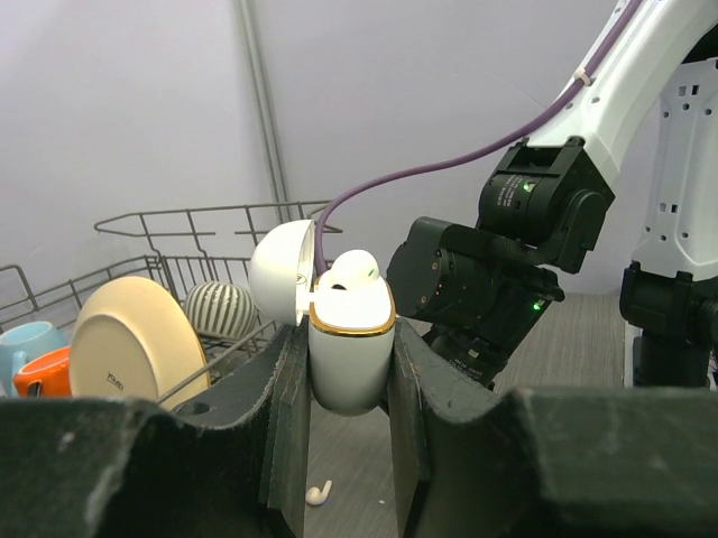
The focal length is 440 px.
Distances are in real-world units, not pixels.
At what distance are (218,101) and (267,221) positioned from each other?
27.8cm

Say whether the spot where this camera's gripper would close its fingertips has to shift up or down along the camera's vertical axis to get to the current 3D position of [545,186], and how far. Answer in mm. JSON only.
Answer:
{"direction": "up", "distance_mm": 74}

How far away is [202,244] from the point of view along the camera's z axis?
88.2 cm

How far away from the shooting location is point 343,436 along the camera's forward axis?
19.39 inches

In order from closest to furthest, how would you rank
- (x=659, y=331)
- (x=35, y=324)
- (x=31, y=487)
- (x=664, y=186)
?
(x=31, y=487) < (x=664, y=186) < (x=659, y=331) < (x=35, y=324)

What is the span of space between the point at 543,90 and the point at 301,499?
765 mm

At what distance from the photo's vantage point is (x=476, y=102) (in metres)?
0.768

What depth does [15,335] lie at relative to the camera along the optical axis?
524mm

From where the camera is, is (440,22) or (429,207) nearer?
(440,22)

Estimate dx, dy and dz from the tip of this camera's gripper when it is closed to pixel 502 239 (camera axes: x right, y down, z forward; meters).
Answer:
(0.098, -0.040, 0.145)

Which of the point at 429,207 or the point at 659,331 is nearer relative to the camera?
the point at 659,331

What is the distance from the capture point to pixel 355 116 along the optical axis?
89.1 cm

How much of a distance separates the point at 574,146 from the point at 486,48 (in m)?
0.528

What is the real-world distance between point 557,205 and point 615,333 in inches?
16.66

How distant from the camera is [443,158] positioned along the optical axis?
829 mm

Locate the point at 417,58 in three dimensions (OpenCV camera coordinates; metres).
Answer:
(0.104, -0.384, 0.791)

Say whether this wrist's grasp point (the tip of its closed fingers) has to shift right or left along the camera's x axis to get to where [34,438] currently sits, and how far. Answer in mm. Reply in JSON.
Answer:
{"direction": "left", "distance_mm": 21}

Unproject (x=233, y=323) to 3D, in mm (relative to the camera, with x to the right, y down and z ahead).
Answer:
(-168, 69, 588)

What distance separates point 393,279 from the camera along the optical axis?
0.299 metres

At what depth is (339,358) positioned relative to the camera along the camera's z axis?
109 mm

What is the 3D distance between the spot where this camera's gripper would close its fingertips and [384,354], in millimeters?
38

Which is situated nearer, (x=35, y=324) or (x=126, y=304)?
(x=126, y=304)

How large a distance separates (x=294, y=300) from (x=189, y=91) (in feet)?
2.810

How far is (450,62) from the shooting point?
76.5cm

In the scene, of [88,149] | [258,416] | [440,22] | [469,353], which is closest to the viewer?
[258,416]

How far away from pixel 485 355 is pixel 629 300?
9.15 inches

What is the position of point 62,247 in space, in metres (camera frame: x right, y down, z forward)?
(-0.459, -0.038, 0.672)
